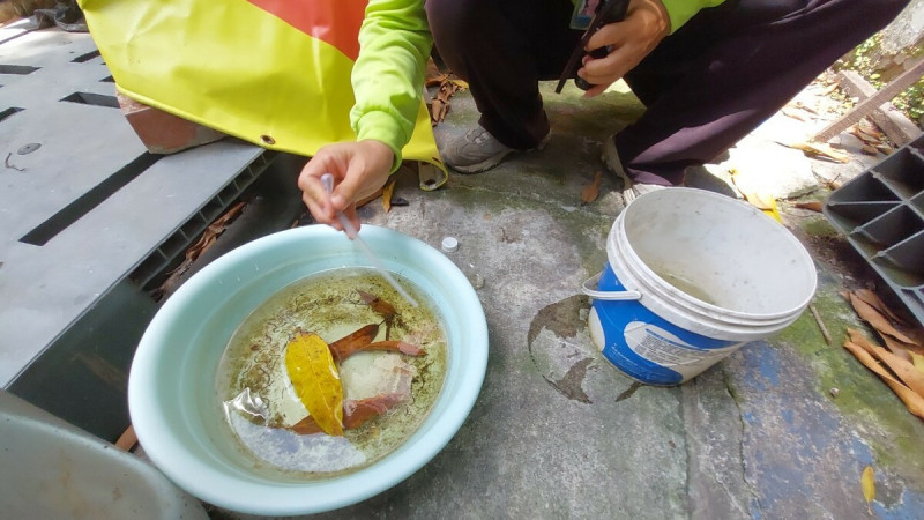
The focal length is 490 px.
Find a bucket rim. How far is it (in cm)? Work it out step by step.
Position in the image: (694, 302)
Opposite edges: (609, 237), (810, 299)
Span in pixels = √((810 − 609)² + (299 − 237)²) = 210 px
Actual span ≈ 19.4 cm
Distance = focal length × actual span ÷ span in pixels = 490 × 19.4 ÷ 210 = 45.3 cm
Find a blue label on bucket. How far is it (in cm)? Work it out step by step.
Position in the image: (653, 341)
Opposite edges: (594, 307), (705, 368)
Span in pixels = √((705 − 594)² + (368 − 307)²) = 127 px
Actual span ≈ 13.5 cm
Distance = focal length × actual span ÷ span in pixels = 490 × 13.5 ÷ 127 = 52.1 cm
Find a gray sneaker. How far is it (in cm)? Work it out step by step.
Position in the image: (477, 151)
Opposite edges: (440, 154), (548, 141)
Span in pixels = √((548 − 440)² + (154 − 141)²) = 109 px
Actual span ≈ 18.5 cm
Distance = focal length × actual span ÷ span in pixels = 490 × 18.5 ÷ 109 = 83.2 cm
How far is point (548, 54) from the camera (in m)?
0.757
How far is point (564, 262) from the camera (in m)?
0.707
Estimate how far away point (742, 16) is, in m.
0.643
